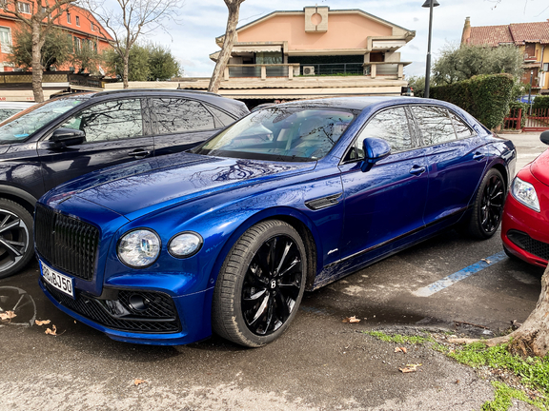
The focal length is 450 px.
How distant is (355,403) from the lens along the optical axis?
231cm

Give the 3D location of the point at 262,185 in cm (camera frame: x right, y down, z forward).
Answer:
(-8, -13, 292)

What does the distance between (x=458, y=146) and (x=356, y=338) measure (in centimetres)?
254

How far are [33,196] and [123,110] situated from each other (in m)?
1.34

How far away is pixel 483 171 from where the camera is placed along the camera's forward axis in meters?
4.82

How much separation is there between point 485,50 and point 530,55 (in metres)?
23.1

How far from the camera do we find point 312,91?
2927 centimetres

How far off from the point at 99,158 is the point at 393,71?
30224 mm

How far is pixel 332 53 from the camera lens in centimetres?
3764

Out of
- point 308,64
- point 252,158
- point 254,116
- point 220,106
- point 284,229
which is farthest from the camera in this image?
point 308,64

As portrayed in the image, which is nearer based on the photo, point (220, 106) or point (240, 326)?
point (240, 326)

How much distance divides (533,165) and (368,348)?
2.58 meters

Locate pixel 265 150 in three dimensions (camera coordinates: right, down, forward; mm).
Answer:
(-74, -446, 3662)

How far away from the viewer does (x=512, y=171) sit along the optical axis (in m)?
5.41

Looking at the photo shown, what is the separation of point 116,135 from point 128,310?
275cm

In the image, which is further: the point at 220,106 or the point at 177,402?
the point at 220,106

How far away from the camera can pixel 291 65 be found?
30.4 m

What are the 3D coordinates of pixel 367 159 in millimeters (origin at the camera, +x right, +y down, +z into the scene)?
(718, -358, 3486)

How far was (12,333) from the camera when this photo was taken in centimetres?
310

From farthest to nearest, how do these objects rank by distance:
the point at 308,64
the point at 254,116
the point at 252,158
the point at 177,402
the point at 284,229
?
the point at 308,64 > the point at 254,116 > the point at 252,158 > the point at 284,229 > the point at 177,402

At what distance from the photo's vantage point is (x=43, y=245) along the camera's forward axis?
3.06 m

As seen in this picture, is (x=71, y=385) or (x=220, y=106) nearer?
(x=71, y=385)

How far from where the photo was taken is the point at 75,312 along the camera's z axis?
281 centimetres
